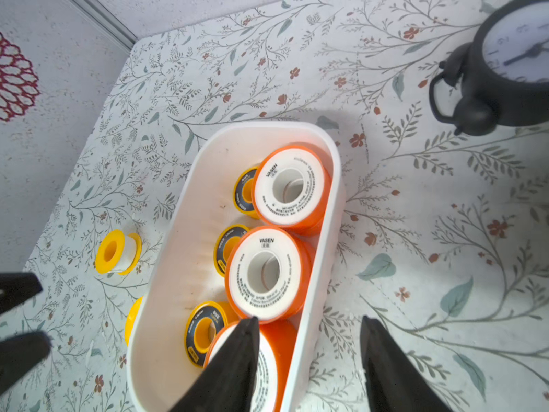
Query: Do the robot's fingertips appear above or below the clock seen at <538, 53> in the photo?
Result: below
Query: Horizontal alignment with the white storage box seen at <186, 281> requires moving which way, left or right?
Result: left
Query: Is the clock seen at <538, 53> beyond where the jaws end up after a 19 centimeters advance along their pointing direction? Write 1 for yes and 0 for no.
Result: 0
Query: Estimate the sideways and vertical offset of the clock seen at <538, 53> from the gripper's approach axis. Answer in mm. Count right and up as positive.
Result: (+176, +104)
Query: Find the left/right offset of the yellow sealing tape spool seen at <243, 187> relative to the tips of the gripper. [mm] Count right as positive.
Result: -76
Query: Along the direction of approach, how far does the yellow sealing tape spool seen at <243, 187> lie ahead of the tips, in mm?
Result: 181
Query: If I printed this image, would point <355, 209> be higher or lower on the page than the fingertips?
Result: higher
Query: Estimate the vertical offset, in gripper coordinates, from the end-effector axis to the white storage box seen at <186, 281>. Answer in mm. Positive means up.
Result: -90
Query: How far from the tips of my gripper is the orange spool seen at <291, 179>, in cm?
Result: 13.9
